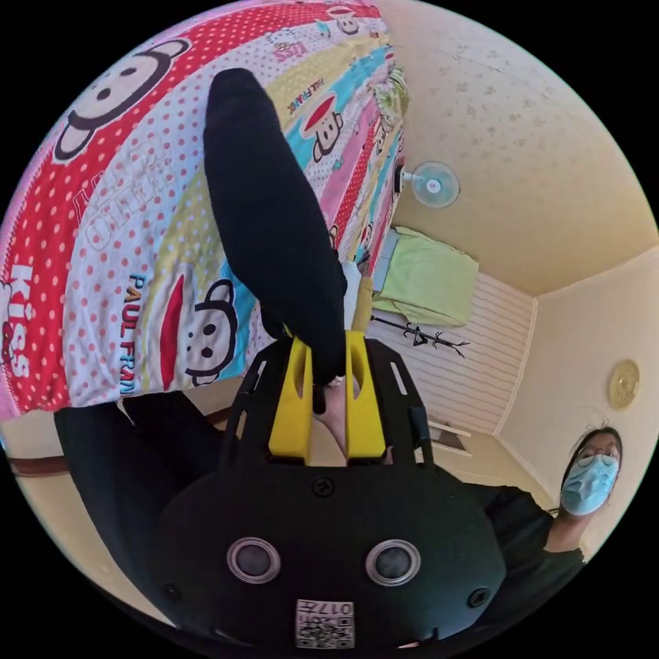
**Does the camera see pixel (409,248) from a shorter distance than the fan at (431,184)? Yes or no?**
no

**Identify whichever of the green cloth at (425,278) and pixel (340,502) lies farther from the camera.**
green cloth at (425,278)

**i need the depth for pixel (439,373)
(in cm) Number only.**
198.9

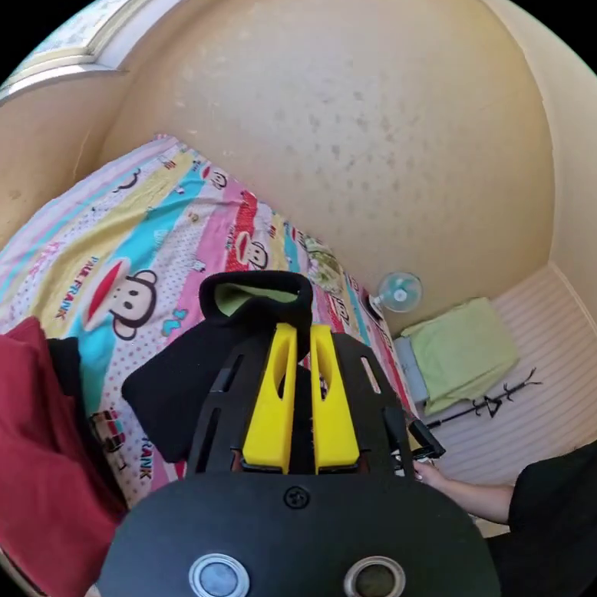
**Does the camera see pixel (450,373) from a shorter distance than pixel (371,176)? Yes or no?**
no

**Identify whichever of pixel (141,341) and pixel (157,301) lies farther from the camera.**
pixel (157,301)

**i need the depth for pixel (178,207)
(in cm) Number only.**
61.3

